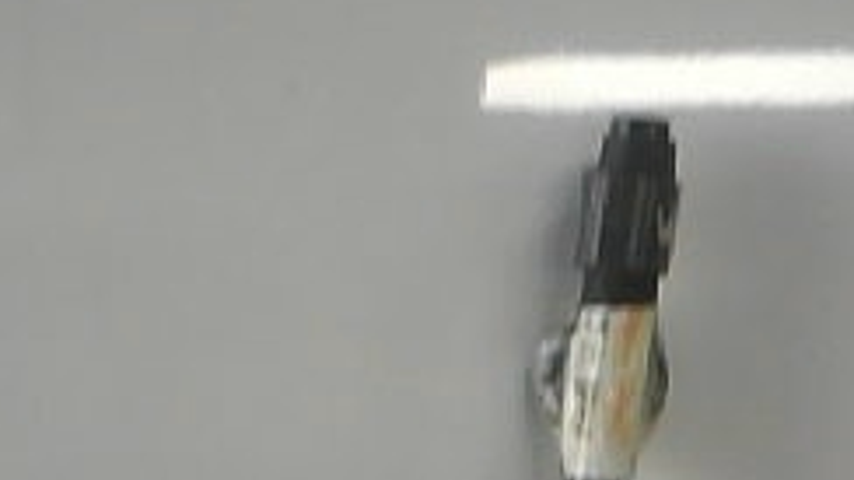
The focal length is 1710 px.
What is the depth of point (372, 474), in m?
0.40
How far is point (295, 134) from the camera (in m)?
0.39
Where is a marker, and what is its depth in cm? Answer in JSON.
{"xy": [631, 197], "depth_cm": 36.1}
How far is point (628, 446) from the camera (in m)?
0.37
